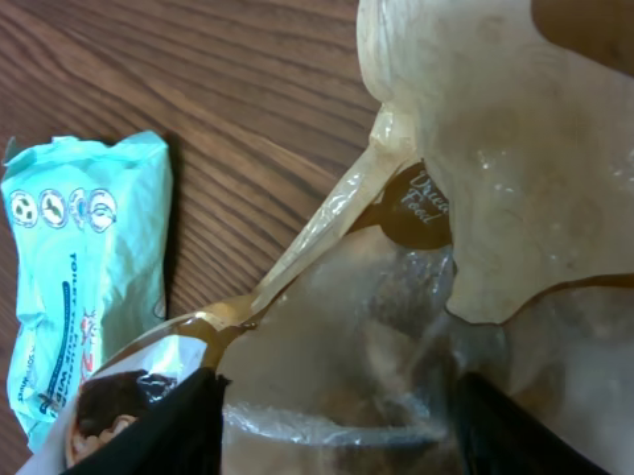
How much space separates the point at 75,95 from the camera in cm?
17.9

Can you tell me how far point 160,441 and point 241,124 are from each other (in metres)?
0.10

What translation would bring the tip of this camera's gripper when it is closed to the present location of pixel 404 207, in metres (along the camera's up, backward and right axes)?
(0.042, -0.011, 0.015)

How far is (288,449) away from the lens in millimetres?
101

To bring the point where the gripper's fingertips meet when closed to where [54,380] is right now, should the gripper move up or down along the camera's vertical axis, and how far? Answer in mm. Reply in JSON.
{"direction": "down", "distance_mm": 19}

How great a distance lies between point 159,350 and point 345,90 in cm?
9.0

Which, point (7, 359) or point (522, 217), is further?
point (7, 359)

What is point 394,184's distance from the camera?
0.11 meters

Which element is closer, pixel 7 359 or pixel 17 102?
pixel 17 102

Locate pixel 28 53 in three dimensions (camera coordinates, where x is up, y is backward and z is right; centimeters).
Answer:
(7.8, -18.9, -12.1)

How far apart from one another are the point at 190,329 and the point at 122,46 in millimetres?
112

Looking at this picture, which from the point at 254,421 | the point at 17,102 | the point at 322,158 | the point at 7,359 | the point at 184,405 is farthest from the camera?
the point at 7,359

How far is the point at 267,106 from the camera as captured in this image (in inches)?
5.42

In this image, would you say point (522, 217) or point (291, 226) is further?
point (291, 226)

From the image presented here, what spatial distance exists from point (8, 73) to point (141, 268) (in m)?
0.12

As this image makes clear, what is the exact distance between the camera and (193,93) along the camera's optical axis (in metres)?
0.15

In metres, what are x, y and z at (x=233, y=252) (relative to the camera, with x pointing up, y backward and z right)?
(-0.005, -0.153, -0.029)

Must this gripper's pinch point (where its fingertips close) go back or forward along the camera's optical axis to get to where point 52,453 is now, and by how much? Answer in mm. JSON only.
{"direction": "forward", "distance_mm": 28}

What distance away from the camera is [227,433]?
0.10 meters

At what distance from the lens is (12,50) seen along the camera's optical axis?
19.4 centimetres

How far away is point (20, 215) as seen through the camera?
0.564ft

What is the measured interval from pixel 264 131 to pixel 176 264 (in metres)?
0.06

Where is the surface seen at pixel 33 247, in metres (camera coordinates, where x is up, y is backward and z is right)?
(-0.004, -0.171, -0.107)

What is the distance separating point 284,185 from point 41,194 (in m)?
0.09

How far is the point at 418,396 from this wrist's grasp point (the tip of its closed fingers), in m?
0.02

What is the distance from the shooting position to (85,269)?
15.7 centimetres

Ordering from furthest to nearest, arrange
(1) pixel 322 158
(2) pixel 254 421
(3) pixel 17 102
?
(3) pixel 17 102, (1) pixel 322 158, (2) pixel 254 421
